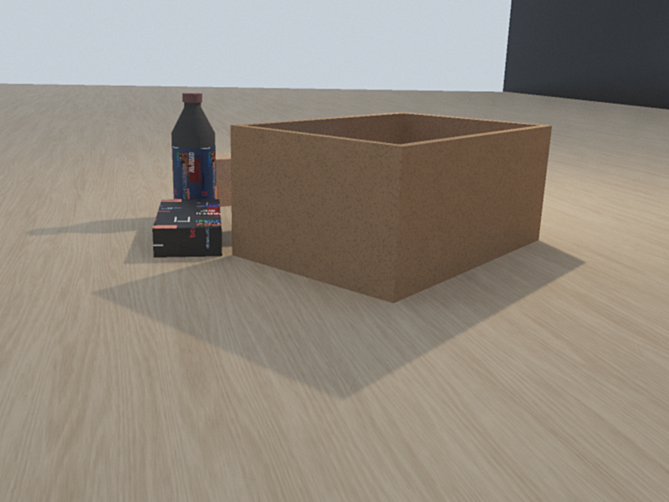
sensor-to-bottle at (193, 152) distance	102.4 centimeters
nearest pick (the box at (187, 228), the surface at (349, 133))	the box at (187, 228)
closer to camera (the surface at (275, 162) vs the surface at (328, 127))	the surface at (275, 162)
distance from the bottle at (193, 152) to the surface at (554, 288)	55.6 centimeters
